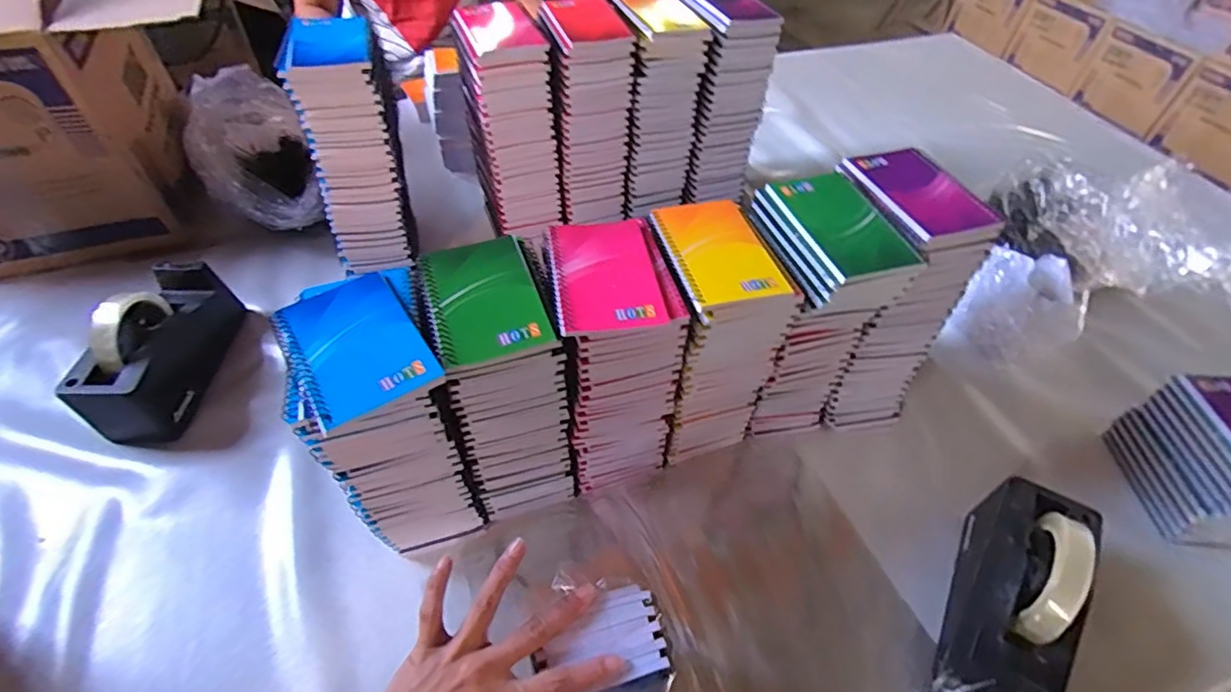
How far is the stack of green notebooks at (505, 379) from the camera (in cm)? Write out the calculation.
Opposite edges: (467, 245), (541, 508)
Physical span ≈ 25.0 cm
Span in pixels = √((541 - 467)² + (508 - 245)²) = 273 px
Focal length ≈ 570 px
Depth = focal length × physical span / span in pixels = 570 × 25.0 / 273 = 52.2 cm
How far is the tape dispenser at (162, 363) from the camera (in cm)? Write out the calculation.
Opposite edges: (203, 261), (109, 440)
Physical span ≈ 22.8 cm
Span in pixels = √((203 - 109)² + (440 - 261)²) = 202 px
Depth = focal length × physical span / span in pixels = 570 × 22.8 / 202 = 64.3 cm
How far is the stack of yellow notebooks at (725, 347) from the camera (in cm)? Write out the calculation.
Opposite edges: (720, 201), (738, 442)
Physical span ≈ 24.2 cm
Span in pixels = √((738 - 720)² + (442 - 201)²) = 242 px
Depth = focal length × physical span / span in pixels = 570 × 24.2 / 242 = 57.0 cm
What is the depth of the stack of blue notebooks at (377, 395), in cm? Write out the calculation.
Opposite edges: (334, 281), (410, 555)
Physical span ≈ 25.0 cm
Span in pixels = √((410 - 334)² + (555 - 281)²) = 284 px
Depth = focal length × physical span / span in pixels = 570 × 25.0 / 284 = 50.2 cm
